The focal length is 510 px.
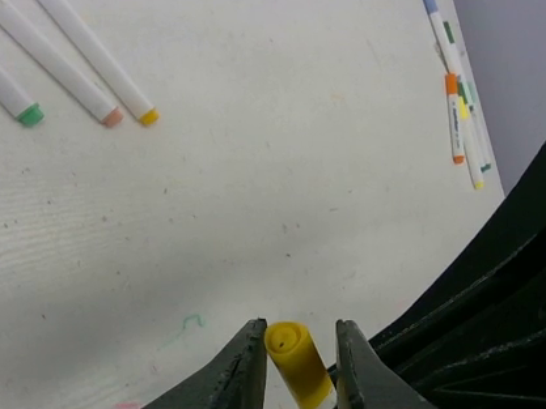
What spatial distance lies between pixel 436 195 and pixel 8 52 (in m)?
0.43

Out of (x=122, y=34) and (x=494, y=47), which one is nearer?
(x=122, y=34)

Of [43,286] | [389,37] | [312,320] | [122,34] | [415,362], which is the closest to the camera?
[415,362]

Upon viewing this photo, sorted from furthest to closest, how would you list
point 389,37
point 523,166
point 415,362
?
point 523,166
point 389,37
point 415,362

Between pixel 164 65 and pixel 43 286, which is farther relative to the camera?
pixel 164 65

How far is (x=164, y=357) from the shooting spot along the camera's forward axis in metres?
0.30

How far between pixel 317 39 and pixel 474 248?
35.3 cm

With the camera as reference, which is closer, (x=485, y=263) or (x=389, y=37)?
(x=485, y=263)

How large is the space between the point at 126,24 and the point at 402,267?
31.3cm

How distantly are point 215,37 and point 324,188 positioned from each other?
0.470 feet

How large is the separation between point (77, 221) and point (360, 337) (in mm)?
203

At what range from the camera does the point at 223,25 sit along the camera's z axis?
0.39 m

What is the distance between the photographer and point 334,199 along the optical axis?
436 mm

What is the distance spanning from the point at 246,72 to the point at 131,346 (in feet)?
0.72

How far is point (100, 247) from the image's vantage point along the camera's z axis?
28.7 cm

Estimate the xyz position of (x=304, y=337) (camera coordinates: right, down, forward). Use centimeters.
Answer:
(0.8, 3.5, 13.1)

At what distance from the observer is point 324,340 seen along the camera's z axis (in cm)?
38.7

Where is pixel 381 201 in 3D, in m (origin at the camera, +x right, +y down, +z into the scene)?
(0.105, -0.002, 0.484)

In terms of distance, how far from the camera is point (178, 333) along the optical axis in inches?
12.04

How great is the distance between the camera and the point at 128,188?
30.8 cm

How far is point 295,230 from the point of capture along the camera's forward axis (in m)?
0.40

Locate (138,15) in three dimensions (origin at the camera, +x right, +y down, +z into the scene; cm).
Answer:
(-8.4, -11.9, 34.3)

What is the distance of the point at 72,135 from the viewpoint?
29.3cm
